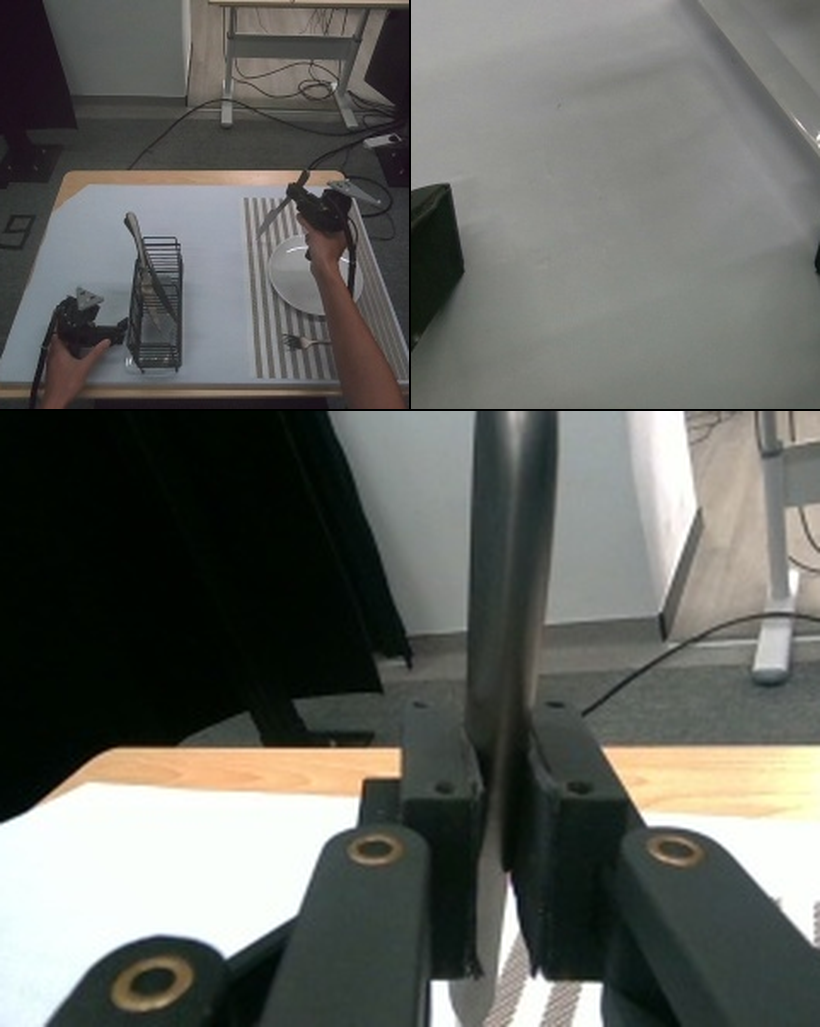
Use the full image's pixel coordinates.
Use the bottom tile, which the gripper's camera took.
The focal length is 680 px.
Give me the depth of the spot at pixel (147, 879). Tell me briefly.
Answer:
43.4 cm or so.
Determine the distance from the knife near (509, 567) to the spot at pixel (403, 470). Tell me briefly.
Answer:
Roughly 184.2 cm.
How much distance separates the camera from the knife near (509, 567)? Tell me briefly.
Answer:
Maybe 7.8 cm.
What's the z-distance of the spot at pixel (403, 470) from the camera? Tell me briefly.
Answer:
Roughly 180.1 cm.
